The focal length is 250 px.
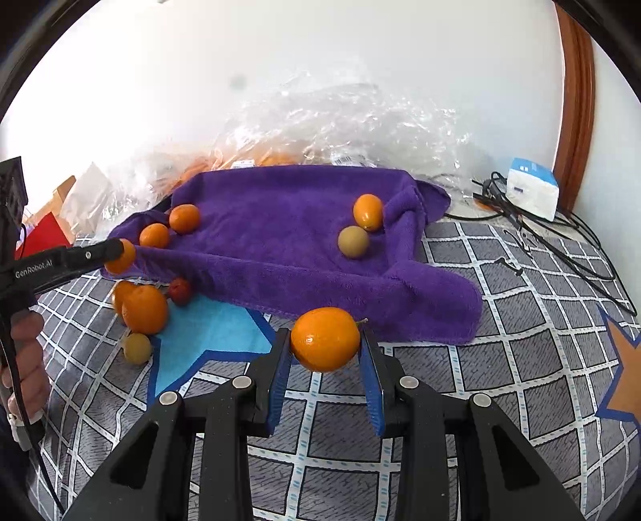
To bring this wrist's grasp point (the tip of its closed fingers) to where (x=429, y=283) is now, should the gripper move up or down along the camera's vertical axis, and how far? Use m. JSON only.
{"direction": "up", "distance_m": 0.030}

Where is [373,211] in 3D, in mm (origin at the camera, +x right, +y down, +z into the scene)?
(45, -57, 223)

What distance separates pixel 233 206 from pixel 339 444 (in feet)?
0.984

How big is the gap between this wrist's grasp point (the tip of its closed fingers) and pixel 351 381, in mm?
30

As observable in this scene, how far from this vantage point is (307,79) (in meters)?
0.337

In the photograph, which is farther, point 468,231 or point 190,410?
point 468,231

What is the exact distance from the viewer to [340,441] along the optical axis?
105mm

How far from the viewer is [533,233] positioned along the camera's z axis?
0.738ft

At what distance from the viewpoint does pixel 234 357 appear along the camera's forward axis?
14.9cm

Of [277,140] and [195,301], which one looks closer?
[195,301]

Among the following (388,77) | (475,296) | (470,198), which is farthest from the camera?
(388,77)

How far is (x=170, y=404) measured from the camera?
0.189 ft

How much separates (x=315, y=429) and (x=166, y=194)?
1.248 ft

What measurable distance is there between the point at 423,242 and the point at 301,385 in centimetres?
17.1

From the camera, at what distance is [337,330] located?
0.105 meters

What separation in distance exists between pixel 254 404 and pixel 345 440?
66 millimetres

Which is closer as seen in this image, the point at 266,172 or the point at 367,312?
the point at 367,312

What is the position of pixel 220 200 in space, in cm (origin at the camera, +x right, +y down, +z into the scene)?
(-15.4, -10.5, 32.7)

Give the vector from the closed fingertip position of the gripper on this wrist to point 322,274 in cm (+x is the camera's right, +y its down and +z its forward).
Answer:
(-0.3, -3.5, 1.9)

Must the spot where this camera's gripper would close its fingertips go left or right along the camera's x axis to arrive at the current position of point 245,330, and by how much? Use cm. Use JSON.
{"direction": "left", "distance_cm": 5.8}

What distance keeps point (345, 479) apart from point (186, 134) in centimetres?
62.3

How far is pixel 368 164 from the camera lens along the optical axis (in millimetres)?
315

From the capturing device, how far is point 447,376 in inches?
4.92

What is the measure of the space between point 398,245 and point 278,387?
0.136 m

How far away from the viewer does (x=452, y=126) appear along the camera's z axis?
0.280 meters

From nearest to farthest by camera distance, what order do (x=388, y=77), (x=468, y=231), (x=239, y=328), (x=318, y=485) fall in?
(x=318, y=485)
(x=239, y=328)
(x=468, y=231)
(x=388, y=77)

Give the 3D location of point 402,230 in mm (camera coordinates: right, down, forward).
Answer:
(60, -33, 186)
